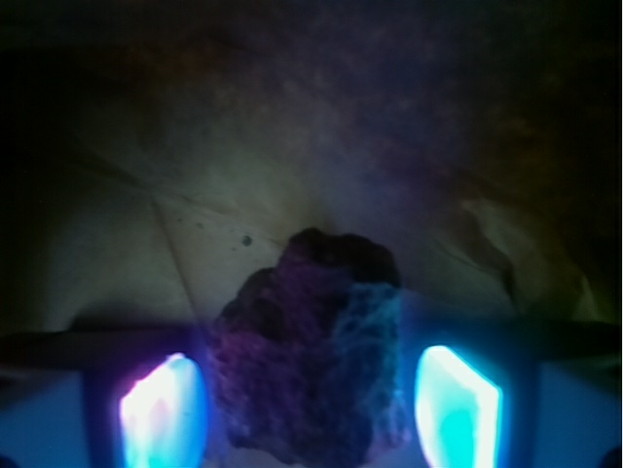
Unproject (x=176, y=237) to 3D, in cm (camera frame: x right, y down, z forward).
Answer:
(-2.5, 0.0, 6.8)

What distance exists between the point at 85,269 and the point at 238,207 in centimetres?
3.4

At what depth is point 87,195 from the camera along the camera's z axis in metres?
0.067

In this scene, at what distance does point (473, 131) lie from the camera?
70 mm

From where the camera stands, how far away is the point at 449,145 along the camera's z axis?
0.071 m

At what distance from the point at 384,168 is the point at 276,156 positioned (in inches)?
0.95

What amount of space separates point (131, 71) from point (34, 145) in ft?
0.091

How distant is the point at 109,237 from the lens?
0.217 feet

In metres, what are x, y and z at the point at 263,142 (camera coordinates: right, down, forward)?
(-0.007, -0.020, 0.069)

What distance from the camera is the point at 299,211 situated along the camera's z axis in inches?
2.73

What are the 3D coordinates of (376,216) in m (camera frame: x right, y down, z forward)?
(0.018, -0.005, 0.073)

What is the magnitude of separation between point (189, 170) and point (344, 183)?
1.33 inches

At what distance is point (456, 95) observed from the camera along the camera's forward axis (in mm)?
68

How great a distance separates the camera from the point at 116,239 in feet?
0.218

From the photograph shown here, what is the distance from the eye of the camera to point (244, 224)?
0.069 metres

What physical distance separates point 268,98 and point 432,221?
0.046 m

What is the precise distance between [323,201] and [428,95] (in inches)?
1.28

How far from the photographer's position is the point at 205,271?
67 mm
